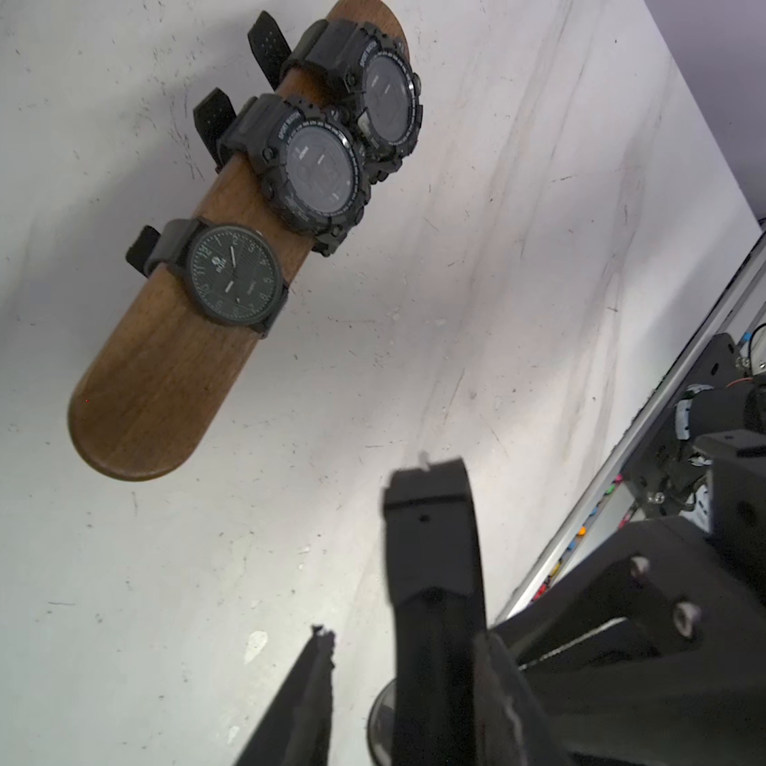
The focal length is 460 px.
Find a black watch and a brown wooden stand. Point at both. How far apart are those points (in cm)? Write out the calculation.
Black watch: at (223, 261), depth ≈ 19.4 cm
Brown wooden stand: at (151, 392), depth ≈ 18.6 cm
Difference in the image plane ≈ 5.8 cm
Depth difference = 19.4 - 18.6 = 0.8 cm
Total distance = √(difference in the image plane² + depth difference²) = √(5.8² + 0.8²) = 5.9 cm
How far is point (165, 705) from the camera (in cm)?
25.4
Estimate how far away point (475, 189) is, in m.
0.362
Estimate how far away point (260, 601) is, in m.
0.277
